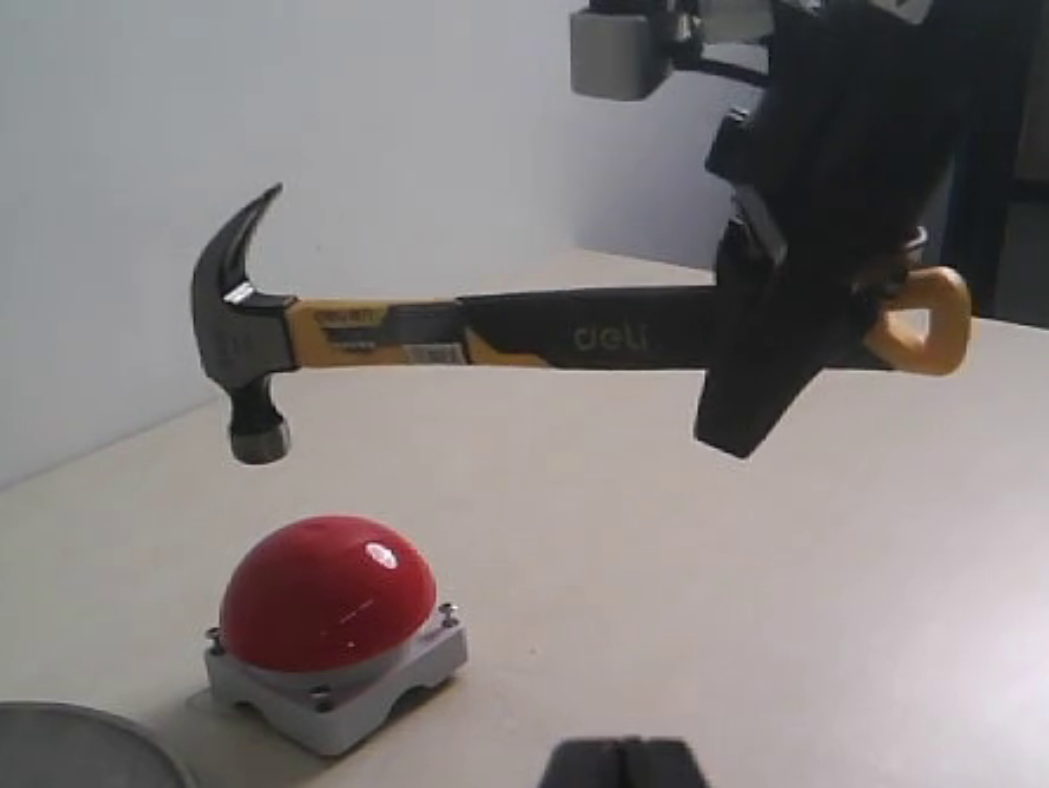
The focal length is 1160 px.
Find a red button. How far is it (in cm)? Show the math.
Position in the image: (331, 591)
Endpoints: (225, 594), (434, 594)
Span in pixels = 434 - 225 = 209 px
Real span ≈ 8.8 cm
Distance = focal length · real span / span in pixels = 1160 · 8.8 / 209 = 48.8 cm
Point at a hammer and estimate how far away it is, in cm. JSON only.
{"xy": [258, 336], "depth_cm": 42.8}
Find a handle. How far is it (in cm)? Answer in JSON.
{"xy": [934, 289], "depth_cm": 35.8}
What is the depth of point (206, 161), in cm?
74.8
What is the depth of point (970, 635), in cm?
55.8
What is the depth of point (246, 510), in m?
0.669
